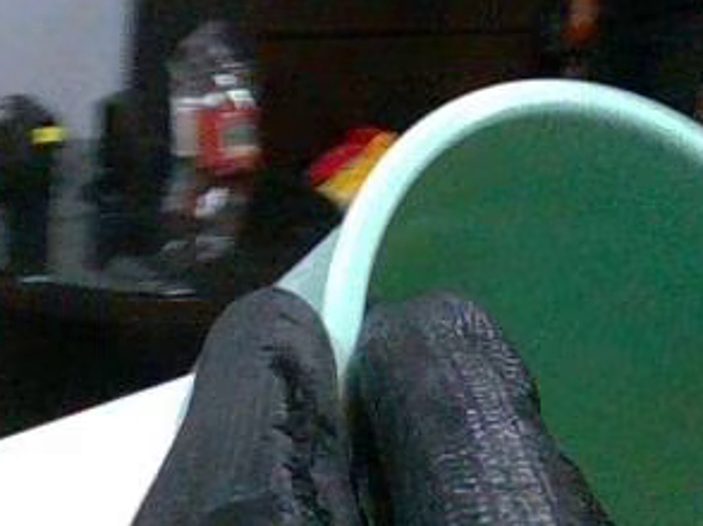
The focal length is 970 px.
I'd like the distance from the camera to the point at (x=488, y=101).
a) 2.0 in
b) 4.4 in
c) 3.0 in
b) 4.4 in
How far from the camera would you say the point at (x=429, y=393) is?
a) 2.9 in
b) 4.5 in
a) 2.9 in
What's the length of the vector from the point at (x=527, y=175) to the point at (x=32, y=524)?
a) 20.7 in
b) 35.2 in
c) 12.2 in
c) 12.2 in
From the camera's point of view, is the point at (x=32, y=524) more than 30 in away?
a) No
b) Yes
a) No
